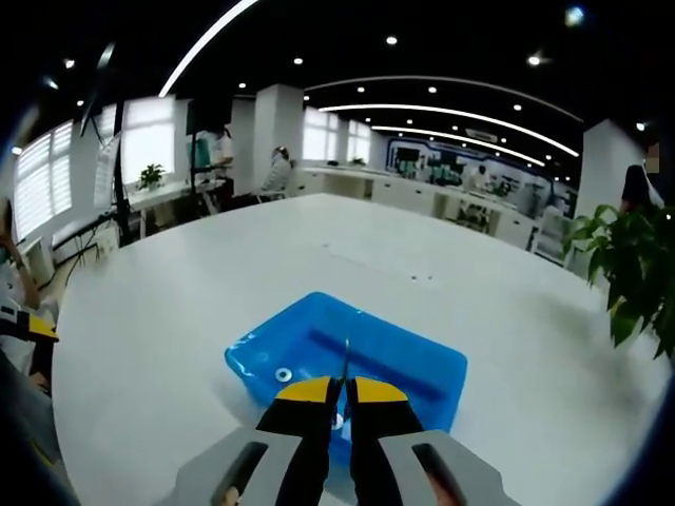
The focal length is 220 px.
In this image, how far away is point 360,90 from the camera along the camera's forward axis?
3.204 meters

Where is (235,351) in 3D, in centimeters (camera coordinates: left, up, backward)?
(8.2, -6.4, -15.3)

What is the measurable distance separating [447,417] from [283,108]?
170.66 inches

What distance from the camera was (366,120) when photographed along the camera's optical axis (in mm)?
4938

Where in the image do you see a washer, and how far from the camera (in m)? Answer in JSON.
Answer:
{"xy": [283, 373], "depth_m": 0.195}

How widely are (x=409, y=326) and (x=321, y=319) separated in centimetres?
11.9

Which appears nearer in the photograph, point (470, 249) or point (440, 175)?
point (470, 249)

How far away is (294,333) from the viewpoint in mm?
219

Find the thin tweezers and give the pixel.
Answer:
(345, 367)

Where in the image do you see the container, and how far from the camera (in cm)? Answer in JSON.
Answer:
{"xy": [406, 364], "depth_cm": 19.3}

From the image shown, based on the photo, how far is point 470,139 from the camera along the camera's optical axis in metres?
3.890

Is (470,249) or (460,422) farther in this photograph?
(470,249)

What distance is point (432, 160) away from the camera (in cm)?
429.9

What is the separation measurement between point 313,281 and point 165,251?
0.381 meters

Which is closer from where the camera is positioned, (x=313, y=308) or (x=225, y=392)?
(x=225, y=392)

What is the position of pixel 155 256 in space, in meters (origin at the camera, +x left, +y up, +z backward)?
(0.423, 0.030, -0.383)

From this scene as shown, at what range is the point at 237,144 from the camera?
3.638m

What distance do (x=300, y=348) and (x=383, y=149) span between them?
19.541 feet

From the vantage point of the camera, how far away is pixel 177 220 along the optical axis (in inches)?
78.67

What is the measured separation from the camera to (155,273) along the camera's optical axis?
32.3 centimetres
